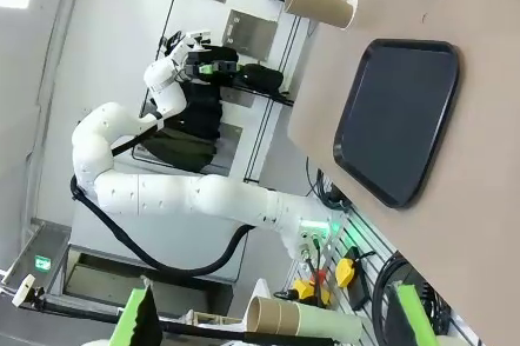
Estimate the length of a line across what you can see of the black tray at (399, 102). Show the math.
True size ≈ 26.6 cm
Edges: (369, 189), (421, 40)
Size in the image = √((421 - 369)² + (189 - 40)²) = 158 px
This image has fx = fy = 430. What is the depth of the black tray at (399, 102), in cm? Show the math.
Distance from the camera = focal length × true size / size in the image = 430 × 26.6 / 158 = 72.4 cm
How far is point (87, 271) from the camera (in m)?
5.25
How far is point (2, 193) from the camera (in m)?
3.50
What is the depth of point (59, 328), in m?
3.17
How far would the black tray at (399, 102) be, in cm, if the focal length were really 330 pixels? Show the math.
Distance from the camera = focal length × true size / size in the image = 330 × 26.6 / 158 = 55.6 cm
